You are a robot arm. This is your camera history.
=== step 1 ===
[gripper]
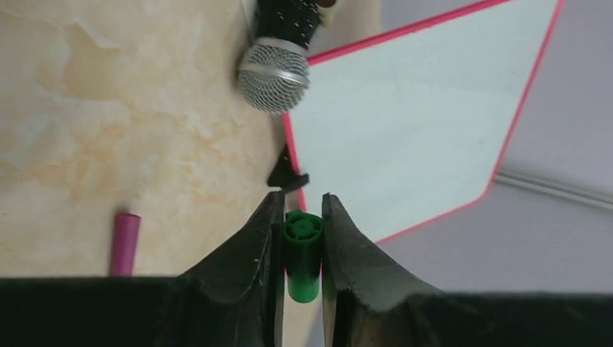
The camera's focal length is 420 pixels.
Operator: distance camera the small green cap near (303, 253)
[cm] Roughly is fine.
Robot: Approximately 12 cm
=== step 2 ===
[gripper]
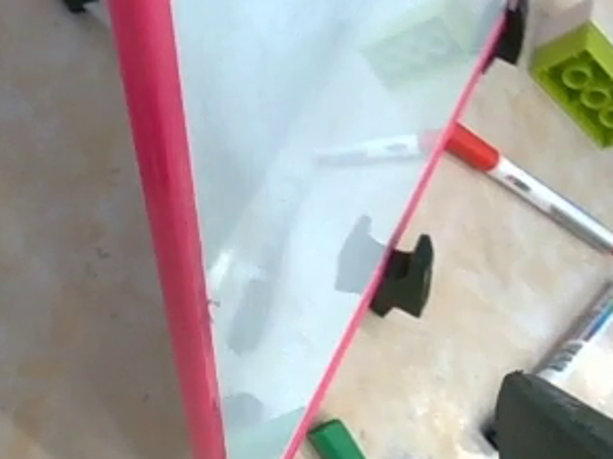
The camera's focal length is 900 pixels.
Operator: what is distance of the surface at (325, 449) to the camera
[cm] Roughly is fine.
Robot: Approximately 30 cm
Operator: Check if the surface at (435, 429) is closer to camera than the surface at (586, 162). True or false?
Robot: True
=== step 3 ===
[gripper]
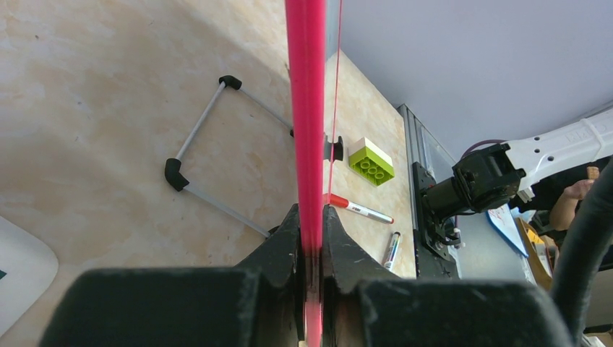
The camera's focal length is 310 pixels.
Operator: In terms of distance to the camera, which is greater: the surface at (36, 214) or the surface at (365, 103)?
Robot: The surface at (365, 103)
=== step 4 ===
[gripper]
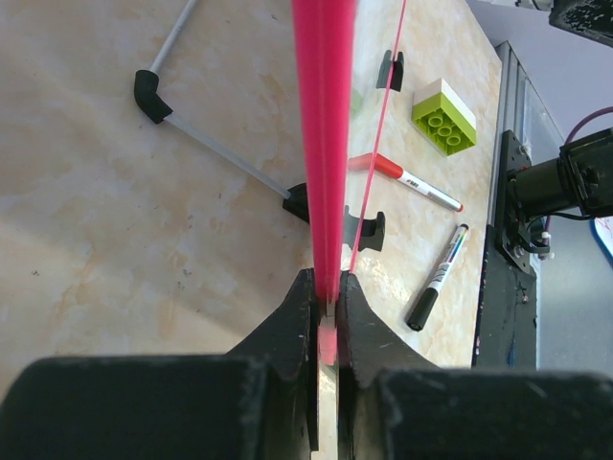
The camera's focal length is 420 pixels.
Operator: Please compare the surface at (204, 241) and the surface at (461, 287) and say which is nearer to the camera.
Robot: The surface at (204, 241)
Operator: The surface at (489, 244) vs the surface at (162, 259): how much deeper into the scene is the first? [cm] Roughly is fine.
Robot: Approximately 24 cm
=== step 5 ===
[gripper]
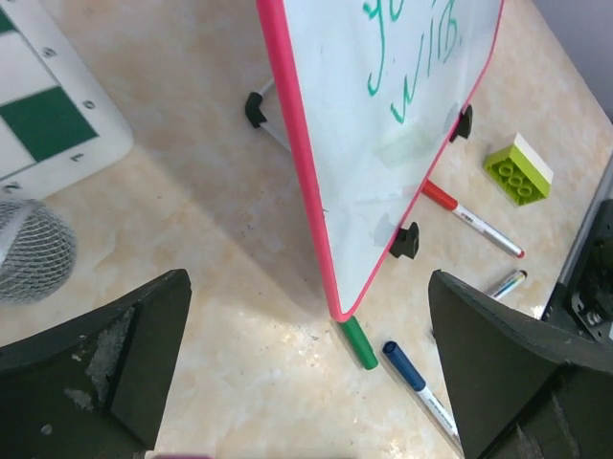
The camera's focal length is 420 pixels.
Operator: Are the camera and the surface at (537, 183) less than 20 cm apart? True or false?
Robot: False
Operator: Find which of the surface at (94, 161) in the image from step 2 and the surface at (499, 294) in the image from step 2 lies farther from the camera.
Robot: The surface at (499, 294) in the image from step 2
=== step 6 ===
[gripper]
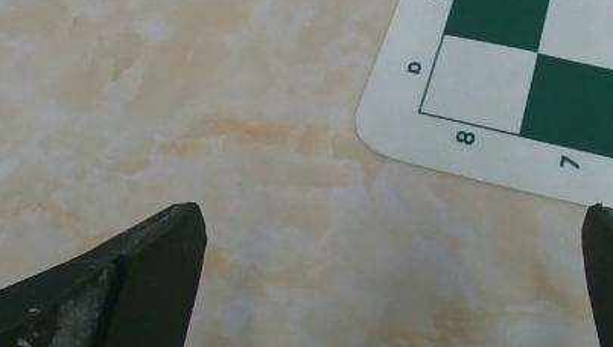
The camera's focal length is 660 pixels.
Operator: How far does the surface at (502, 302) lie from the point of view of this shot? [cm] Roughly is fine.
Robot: Approximately 20 cm
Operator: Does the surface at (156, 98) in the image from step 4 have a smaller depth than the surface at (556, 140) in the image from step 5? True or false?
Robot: True
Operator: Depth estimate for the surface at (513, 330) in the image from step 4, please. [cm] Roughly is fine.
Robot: Approximately 42 cm
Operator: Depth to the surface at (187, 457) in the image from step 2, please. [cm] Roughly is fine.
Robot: Approximately 27 cm
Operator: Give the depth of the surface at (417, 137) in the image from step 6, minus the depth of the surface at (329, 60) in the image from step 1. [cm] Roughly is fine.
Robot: -10 cm
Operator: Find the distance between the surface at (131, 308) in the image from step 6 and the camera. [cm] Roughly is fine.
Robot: Approximately 11 cm
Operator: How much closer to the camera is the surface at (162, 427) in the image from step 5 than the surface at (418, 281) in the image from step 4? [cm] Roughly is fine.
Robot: 11 cm
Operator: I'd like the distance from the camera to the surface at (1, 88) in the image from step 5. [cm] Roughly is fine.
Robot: Approximately 23 cm
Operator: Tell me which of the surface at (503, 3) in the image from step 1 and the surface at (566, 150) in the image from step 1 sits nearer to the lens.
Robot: The surface at (503, 3) in the image from step 1
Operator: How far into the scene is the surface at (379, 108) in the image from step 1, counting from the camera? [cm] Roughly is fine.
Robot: Approximately 40 cm
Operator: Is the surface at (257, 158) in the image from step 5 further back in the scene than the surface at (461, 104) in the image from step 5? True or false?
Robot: False
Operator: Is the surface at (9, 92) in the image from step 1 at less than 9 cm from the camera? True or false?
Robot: False
